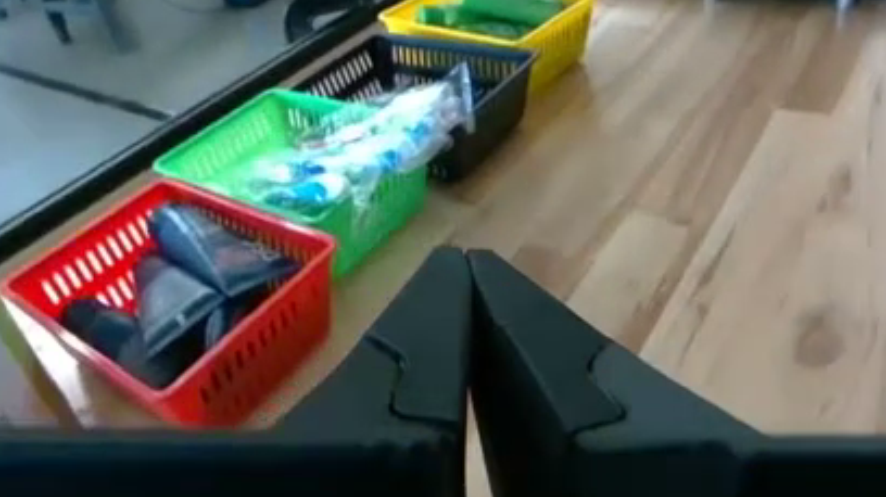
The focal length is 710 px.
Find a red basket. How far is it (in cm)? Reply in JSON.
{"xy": [211, 398], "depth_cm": 31.1}
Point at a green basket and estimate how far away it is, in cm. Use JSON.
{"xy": [261, 129], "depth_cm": 50.1}
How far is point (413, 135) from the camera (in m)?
0.367
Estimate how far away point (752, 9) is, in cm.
61.8
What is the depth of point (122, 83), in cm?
286.8
